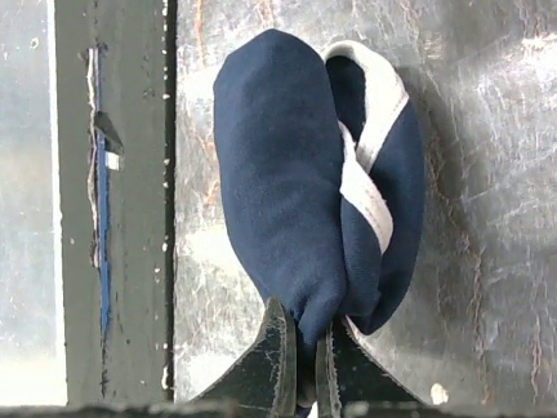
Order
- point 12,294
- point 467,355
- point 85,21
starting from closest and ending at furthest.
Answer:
point 467,355 → point 85,21 → point 12,294

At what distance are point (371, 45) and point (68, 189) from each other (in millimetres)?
230

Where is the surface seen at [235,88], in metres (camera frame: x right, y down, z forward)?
(-0.012, -0.035, 0.151)

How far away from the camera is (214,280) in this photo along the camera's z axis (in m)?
0.241

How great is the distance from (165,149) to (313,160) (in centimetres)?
14.3

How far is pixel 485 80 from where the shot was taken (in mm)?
150

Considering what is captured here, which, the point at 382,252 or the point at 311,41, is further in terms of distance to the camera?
the point at 311,41

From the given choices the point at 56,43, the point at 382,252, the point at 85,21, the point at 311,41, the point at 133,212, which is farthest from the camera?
the point at 56,43

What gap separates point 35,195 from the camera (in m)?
0.369

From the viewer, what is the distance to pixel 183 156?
255 millimetres

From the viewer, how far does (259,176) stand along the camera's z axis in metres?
0.136

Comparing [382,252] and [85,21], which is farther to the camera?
[85,21]

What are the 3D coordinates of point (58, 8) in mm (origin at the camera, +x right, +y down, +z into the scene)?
(-135, -123, 330)

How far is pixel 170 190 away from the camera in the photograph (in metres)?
0.266

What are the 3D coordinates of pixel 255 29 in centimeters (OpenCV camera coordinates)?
(-0.9, -7.5, 21.8)

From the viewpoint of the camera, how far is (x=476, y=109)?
15.2 cm

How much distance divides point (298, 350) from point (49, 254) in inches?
11.57

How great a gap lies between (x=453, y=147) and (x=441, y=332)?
6.0cm

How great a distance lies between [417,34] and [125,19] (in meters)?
0.178

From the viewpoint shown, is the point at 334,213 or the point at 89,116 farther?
the point at 89,116

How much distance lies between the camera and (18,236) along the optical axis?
395mm

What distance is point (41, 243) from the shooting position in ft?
1.201
